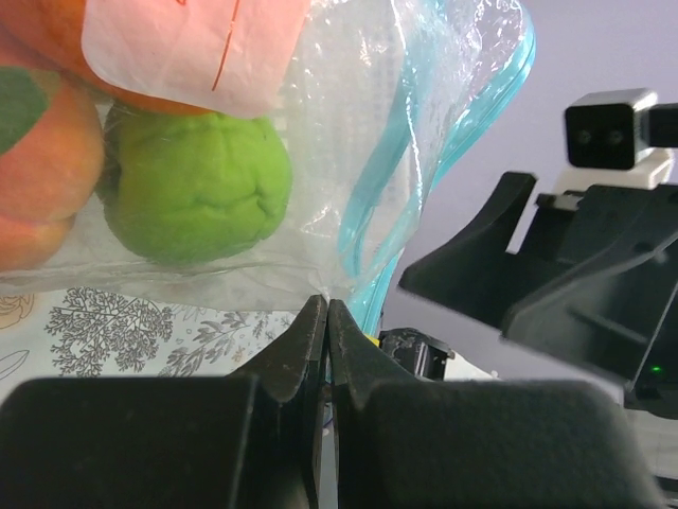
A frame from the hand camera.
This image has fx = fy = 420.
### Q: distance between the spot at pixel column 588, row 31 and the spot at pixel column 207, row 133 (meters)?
0.72m

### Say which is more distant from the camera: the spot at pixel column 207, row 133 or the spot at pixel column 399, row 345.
the spot at pixel column 399, row 345

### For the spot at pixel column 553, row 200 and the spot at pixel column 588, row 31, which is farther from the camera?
the spot at pixel column 588, row 31

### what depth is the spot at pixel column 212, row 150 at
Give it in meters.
0.12m

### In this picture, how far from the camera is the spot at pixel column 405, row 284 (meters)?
0.22m

